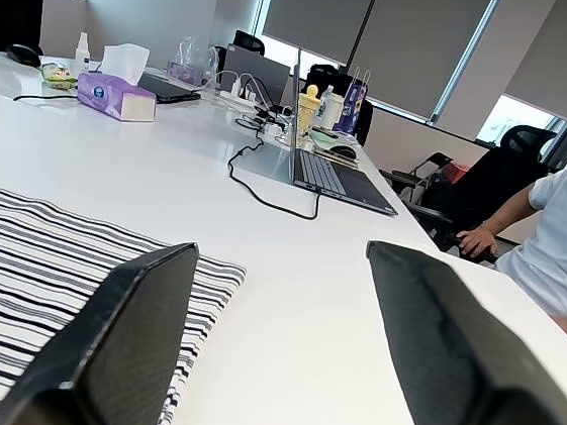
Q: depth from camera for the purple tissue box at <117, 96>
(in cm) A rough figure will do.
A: about 63 cm
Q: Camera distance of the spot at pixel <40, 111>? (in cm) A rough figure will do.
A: about 55 cm
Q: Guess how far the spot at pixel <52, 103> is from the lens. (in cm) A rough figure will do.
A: about 61 cm
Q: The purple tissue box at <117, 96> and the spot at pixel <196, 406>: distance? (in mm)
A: about 630 mm
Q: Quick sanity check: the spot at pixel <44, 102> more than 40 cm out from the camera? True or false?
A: true
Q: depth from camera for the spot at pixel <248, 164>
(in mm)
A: about 676 mm
